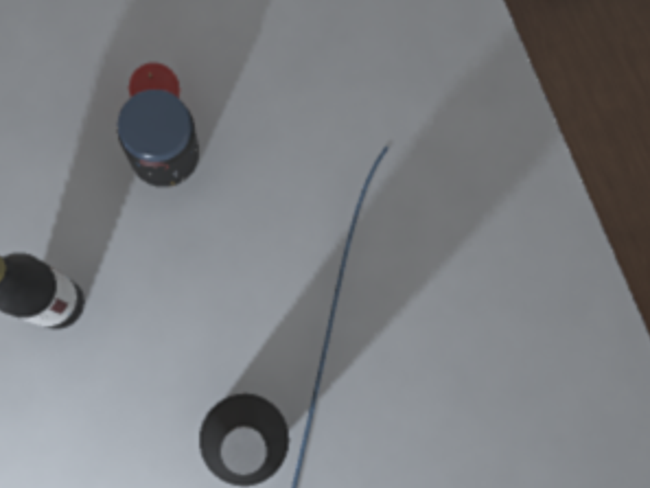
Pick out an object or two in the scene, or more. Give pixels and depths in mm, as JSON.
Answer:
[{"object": "bottle", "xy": [244, 440], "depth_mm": 442}]

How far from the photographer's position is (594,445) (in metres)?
0.774

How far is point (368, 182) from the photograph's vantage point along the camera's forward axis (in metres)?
0.806

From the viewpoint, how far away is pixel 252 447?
0.442 metres

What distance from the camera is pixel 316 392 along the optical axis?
745 millimetres

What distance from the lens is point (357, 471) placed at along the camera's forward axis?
737mm

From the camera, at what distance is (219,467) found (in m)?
0.522
